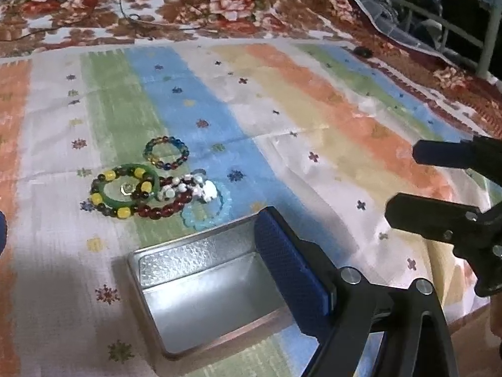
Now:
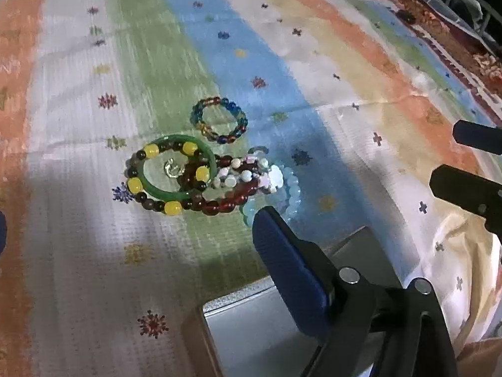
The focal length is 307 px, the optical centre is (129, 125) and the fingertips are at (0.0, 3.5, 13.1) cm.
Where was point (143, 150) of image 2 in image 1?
[103, 174]
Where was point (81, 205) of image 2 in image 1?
[56, 214]
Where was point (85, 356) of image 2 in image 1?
[53, 317]
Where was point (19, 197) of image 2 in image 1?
[10, 210]
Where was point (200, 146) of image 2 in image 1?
[147, 170]
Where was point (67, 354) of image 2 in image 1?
[39, 315]
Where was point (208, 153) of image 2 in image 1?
[153, 174]
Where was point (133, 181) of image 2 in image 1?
[95, 195]
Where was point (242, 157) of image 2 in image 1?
[181, 176]
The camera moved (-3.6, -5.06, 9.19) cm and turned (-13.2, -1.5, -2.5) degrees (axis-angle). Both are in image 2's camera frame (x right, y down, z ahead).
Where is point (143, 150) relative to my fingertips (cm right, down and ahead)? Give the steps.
Match in image 1: (103, 174)
Lens distortion: small
Corrected for the turn = (103, 174) rotated by (13.2, 1.5, 2.5) degrees = (111, 102)
Parallax in y = 102 - 150 = -48 px
Pixels from centre = 102 - 125 = -23 px
Depth = (focal length * move down - pixels from centre * move ahead) / parallax = (307 * (-5.06) - (-23) * 9.19) / (-48) = (-1553.42 - (-211.37)) / (-48) = -1342.05 / (-48) = 28.0 cm
Right of the camera = (x - centre x) * depth / focal length = (143 - 129) * 28.0 / 307 = 1.3 cm
Down from the camera = (y - centre y) * depth / focal length = (150 - 125) * 28.0 / 307 = 2.3 cm
Offset = (right, down, depth) - fingertips = (1.3, 2.3, 28.0) - (0.0, 3.5, 13.1) = (1.3, -1.2, 14.9) cm
Between the fingers? no
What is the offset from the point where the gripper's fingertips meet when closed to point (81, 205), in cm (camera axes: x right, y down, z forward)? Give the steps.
Match in image 1: (56, 214)
Lens distortion: small
Corrected for the turn = (56, 214) rotated by (13.2, 1.5, 2.5) degrees = (65, 138)
Parallax in y = 138 - 205 = -67 px
Pixels from centre = 138 - 125 = 13 px
Depth = (focal length * move down - pixels from centre * move ahead) / parallax = (307 * (-5.06) - 13 * 9.19) / (-67) = (-1553.42 - 119.47) / (-67) = -1672.89 / (-67) = 25.0 cm
Right of the camera ≈ -4.0 cm
Down from the camera ≈ 6.7 cm
Offset = (right, down, depth) - fingertips = (-4.0, 6.7, 25.0) - (0.0, 3.5, 13.1) = (-4.0, 3.2, 11.9) cm
Between the fingers? no
